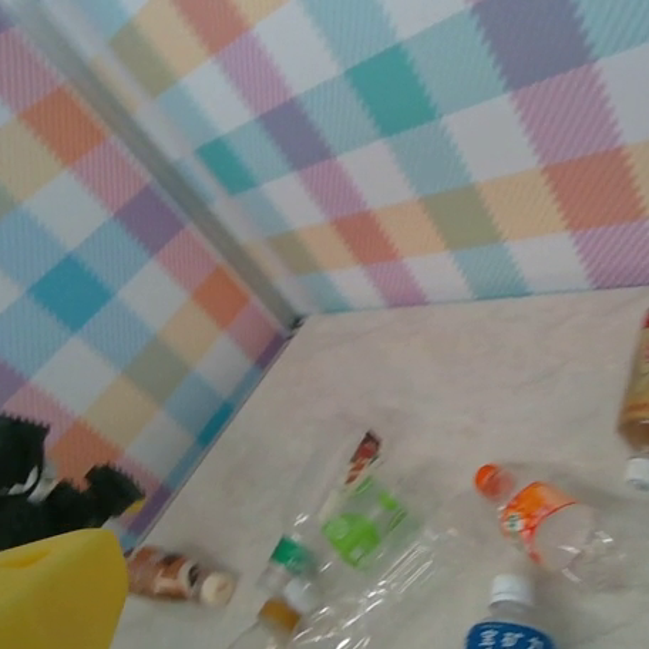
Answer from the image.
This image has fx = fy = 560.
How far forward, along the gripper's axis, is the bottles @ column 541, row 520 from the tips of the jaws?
25.6 centimeters forward.

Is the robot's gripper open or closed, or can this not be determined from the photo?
It cannot be clearly determined.

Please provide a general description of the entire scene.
Several plastic bottles with differently coloured caps and labels lie on a pale surface. Behind and to the left are walls covered in a multicoloured checked pattern, meeting at a corner. A yellow object and a dark object are partly visible at the left edge of the view.

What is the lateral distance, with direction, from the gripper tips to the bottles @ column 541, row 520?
About 11.2 centimeters right, I think.

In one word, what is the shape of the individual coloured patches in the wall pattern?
Rectangular

